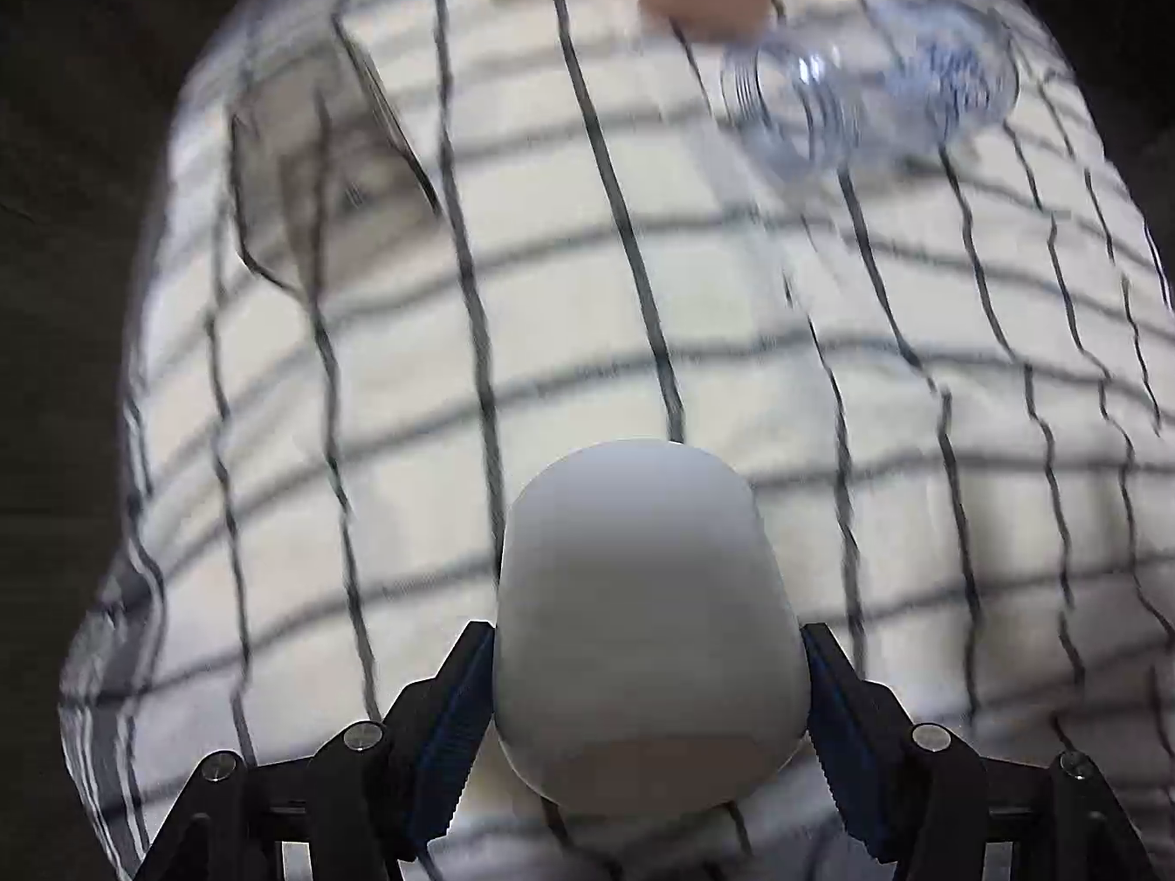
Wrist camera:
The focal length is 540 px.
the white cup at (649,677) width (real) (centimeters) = 5.8
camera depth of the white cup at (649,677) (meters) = 0.088
